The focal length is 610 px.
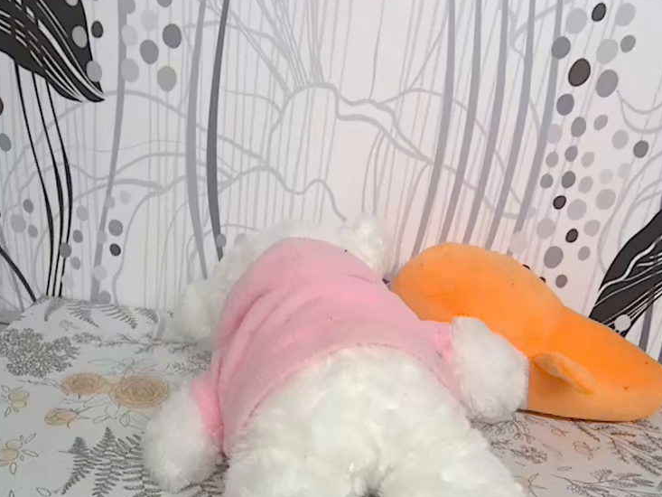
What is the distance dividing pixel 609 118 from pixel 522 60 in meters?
0.073

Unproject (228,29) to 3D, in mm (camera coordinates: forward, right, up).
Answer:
(455, -75, 140)

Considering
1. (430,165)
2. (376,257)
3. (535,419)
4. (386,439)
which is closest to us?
(386,439)

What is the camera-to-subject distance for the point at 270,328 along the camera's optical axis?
0.306 meters

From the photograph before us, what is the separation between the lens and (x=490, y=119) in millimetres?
474

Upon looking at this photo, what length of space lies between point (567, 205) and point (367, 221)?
149 mm

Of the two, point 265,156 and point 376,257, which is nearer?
point 376,257

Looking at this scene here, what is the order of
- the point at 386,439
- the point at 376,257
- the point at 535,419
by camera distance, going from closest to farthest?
1. the point at 386,439
2. the point at 376,257
3. the point at 535,419

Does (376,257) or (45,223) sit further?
(45,223)

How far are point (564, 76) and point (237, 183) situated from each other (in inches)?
9.45

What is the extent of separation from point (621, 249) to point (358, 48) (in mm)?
243

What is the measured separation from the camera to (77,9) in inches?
17.74

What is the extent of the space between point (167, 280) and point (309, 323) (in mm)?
241

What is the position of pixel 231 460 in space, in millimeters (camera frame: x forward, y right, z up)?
(272, -47, -93)

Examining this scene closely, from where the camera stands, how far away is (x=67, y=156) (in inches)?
18.85

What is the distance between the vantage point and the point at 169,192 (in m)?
0.486

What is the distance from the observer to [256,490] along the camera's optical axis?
24.7 cm

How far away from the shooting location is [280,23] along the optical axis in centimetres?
45.5

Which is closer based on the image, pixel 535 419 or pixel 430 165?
pixel 535 419

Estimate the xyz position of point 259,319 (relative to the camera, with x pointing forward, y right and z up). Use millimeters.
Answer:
(317, -38, -36)

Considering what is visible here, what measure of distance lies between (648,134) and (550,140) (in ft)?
0.216

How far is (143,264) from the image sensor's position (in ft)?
1.646

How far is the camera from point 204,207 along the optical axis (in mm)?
488
